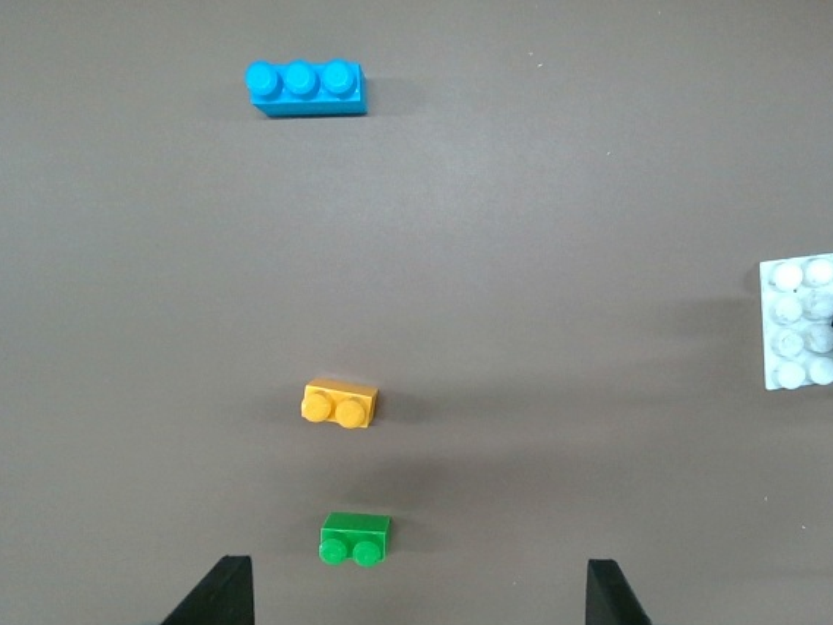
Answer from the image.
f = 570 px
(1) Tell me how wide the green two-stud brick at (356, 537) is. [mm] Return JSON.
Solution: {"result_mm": 47}
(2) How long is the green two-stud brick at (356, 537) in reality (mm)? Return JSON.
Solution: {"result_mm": 67}
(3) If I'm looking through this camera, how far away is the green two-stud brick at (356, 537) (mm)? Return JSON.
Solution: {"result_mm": 546}
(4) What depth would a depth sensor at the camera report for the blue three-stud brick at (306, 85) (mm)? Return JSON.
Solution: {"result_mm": 472}
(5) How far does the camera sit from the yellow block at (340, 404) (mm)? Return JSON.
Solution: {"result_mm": 515}
